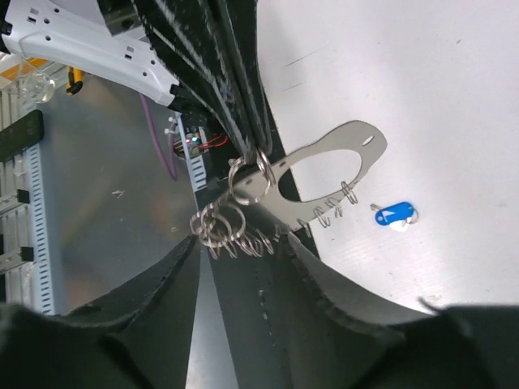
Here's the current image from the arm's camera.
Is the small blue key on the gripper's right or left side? right
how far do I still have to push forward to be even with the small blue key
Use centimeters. ~19.3 centimeters
